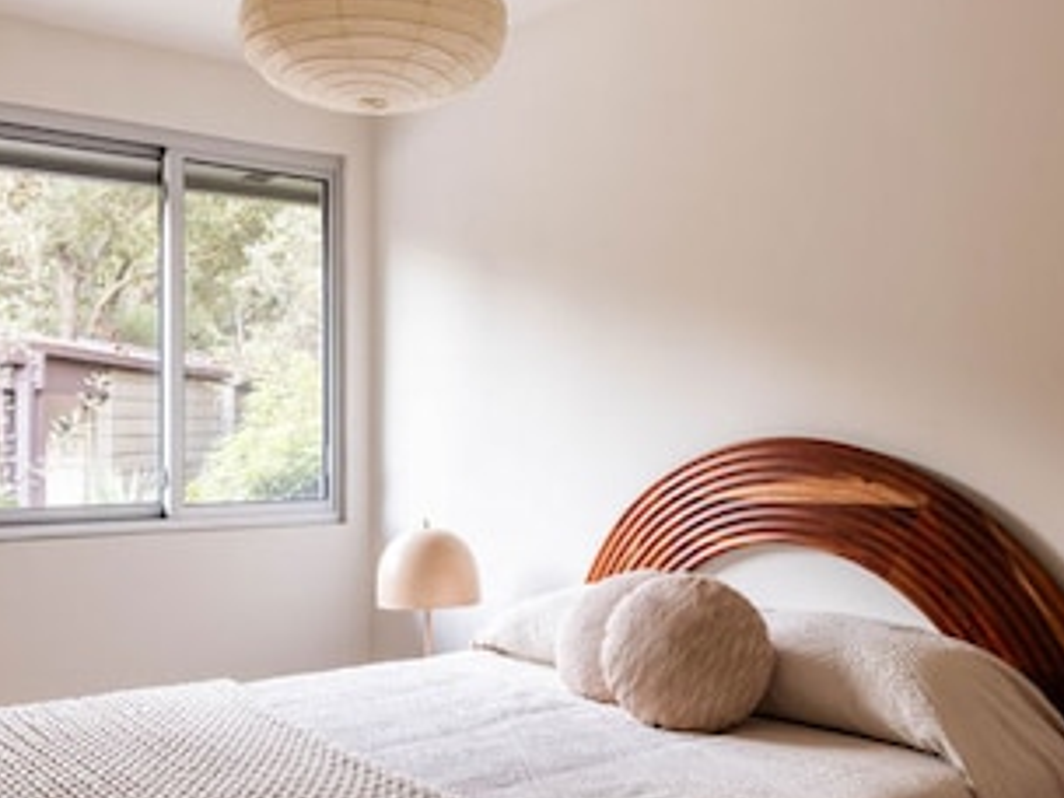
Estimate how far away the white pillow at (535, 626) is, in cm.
314.1
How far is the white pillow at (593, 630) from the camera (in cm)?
280.9
